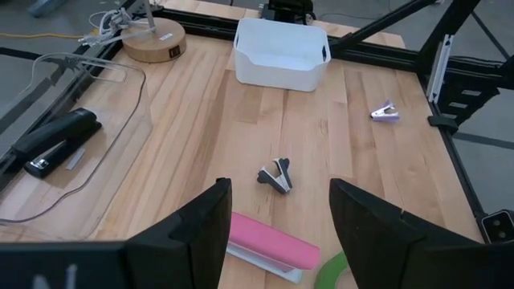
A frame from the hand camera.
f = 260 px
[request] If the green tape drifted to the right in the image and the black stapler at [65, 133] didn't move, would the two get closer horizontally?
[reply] no
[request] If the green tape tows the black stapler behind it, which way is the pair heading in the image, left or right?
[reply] right
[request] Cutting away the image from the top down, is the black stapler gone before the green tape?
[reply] yes
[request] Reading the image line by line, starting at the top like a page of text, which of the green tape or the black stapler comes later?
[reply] the green tape
